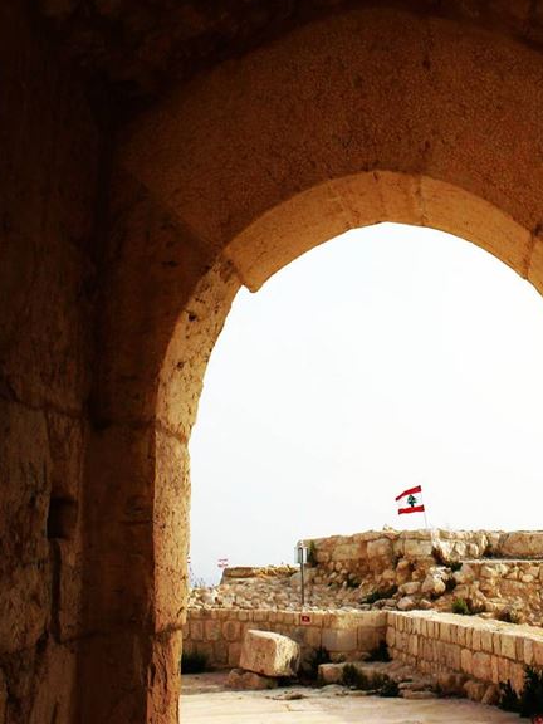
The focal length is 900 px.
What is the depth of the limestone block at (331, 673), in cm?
980.5
